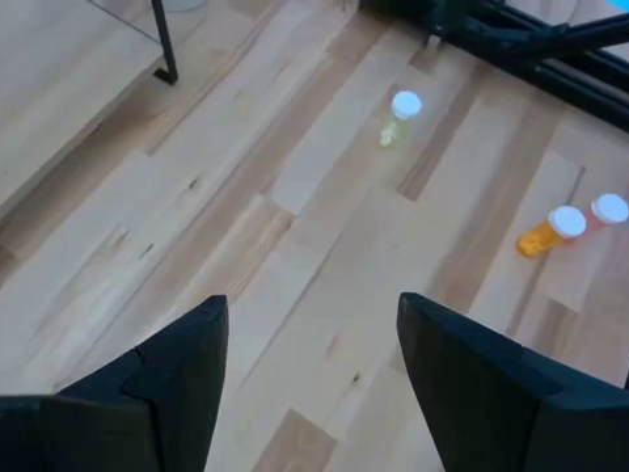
| true width of the round white cap near x=568, y=222 | 2.7 cm |
| depth reading for the round white cap near x=568, y=222 | 34.9 cm |
| measured depth of the white-capped bottle near x=396, y=131 | 44.6 cm |
